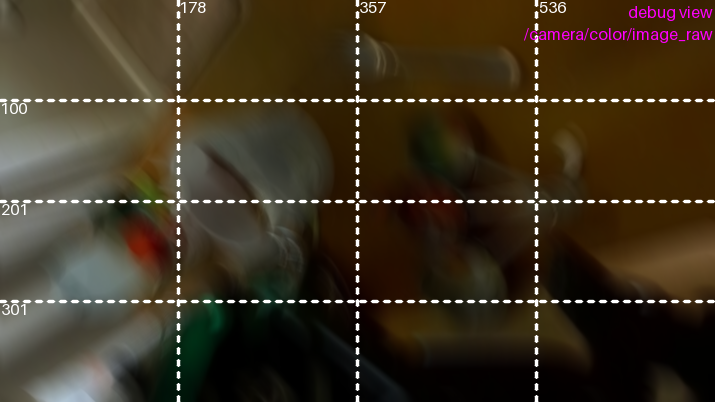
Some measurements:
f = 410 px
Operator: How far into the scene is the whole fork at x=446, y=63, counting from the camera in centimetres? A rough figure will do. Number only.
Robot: 35
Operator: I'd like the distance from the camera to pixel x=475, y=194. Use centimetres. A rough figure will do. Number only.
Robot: 40
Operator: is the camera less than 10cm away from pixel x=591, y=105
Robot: Nope.
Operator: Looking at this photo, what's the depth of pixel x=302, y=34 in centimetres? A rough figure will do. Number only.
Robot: 40
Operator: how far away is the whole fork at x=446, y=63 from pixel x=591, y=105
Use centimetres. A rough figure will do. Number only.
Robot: 12
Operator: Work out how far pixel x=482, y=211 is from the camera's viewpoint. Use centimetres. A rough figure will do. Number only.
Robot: 41
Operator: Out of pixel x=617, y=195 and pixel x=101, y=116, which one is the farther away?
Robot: pixel x=101, y=116
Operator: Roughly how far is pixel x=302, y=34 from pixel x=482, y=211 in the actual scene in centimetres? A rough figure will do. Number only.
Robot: 25
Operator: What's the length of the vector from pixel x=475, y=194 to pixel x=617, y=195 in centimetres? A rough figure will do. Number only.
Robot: 12
